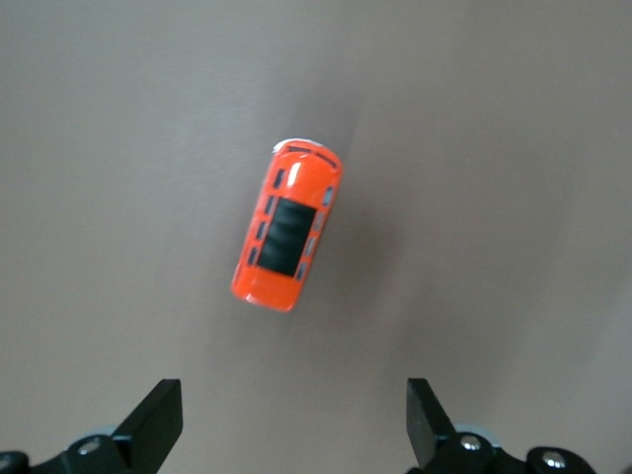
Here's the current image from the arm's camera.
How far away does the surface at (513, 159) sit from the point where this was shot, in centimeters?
Around 31.8 cm.
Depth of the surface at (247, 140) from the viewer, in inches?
Its depth is about 11.5 in.
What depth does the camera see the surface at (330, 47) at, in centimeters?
The surface at (330, 47) sits about 28.5 cm away.
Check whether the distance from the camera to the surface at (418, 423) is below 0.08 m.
no
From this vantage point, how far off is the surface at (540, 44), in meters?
Maybe 0.302 m.
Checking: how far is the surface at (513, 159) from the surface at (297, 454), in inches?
Close to 12.7 in.
